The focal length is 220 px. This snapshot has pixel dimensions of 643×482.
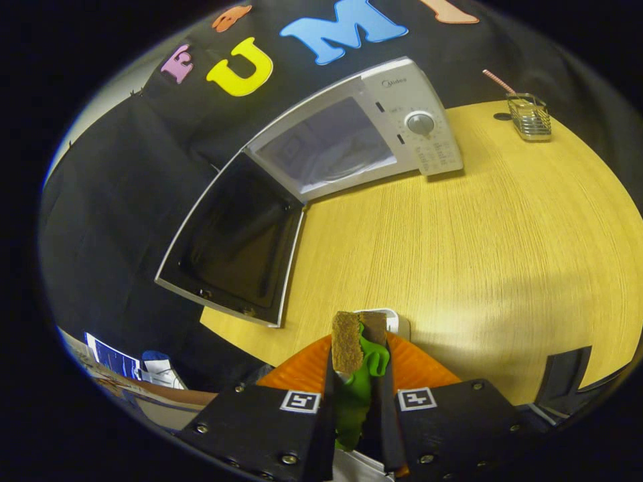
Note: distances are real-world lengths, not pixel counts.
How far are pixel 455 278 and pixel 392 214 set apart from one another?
0.18m

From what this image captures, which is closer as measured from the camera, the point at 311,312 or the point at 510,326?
the point at 510,326

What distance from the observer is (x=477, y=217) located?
0.839 ft

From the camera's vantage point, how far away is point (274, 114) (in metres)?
0.72

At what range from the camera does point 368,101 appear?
0.825 ft

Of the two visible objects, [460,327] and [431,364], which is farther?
[460,327]

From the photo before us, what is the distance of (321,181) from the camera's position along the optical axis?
499 millimetres

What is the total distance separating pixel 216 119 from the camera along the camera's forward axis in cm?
77.9

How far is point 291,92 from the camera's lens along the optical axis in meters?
0.62

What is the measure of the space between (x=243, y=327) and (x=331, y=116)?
0.54 m

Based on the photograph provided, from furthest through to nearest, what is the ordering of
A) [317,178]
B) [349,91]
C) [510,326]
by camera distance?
[317,178], [349,91], [510,326]

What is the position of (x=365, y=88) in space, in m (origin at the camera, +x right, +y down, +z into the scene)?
(0.047, -0.245, 0.228)

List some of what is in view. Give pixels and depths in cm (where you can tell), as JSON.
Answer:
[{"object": "orange plate", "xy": [423, 368], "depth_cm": 7.9}, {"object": "white microwave", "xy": [420, 127], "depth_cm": 24.5}, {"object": "pale wooden table", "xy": [493, 234], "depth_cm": 22.6}, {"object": "small wire holder", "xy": [529, 117]}]

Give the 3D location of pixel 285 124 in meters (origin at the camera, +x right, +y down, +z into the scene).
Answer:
(-0.072, -0.232, 0.329)

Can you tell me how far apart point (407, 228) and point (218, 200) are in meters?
0.32

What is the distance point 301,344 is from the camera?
34.2cm

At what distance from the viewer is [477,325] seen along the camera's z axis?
0.18m

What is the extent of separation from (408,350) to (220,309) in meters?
0.29
